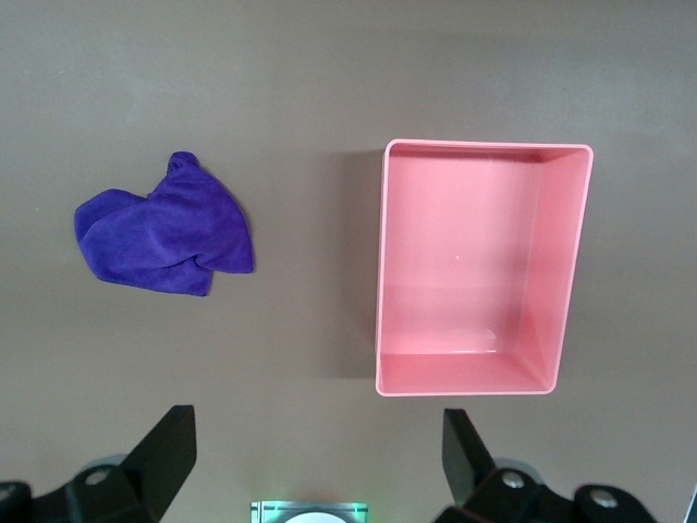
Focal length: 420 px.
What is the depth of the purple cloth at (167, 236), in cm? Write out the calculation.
Actual size ≈ 21.6 cm
Edge pixels: (96, 275), (233, 201)
Size in the image = sqrt((233 - 96)^2 + (275 - 201)^2) = 156 px
Depth = focal length * actual size / size in the image = 420 * 21.6 / 156 = 58.2 cm
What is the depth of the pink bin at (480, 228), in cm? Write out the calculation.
Actual size ≈ 24.6 cm
Edge pixels: (380, 266), (572, 273)
Size in the image = sqrt((572 - 380)^2 + (273 - 266)^2) = 192 px
Depth = focal length * actual size / size in the image = 420 * 24.6 / 192 = 53.8 cm
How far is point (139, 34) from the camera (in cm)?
50.5
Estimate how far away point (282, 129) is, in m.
0.541
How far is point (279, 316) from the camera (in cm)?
60.8
